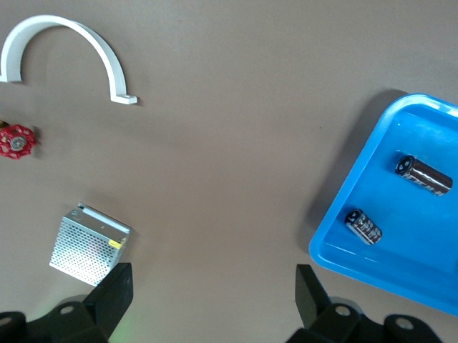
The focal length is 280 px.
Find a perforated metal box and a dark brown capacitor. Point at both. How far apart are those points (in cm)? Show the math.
Perforated metal box: at (91, 241), depth ≈ 43.3 cm
Dark brown capacitor: at (411, 168), depth ≈ 34.5 cm
Offset across the image ≈ 45.9 cm
Depth offset = 43.3 - 34.5 = 8.8 cm
Straight-line distance = √(offset across the image² + depth offset²) = √(45.9² + 8.8²) = 46.7 cm
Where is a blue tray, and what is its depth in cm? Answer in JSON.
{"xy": [412, 264], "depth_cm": 42.3}
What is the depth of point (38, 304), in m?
0.555
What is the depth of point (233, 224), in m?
0.438
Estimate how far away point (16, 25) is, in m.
0.368
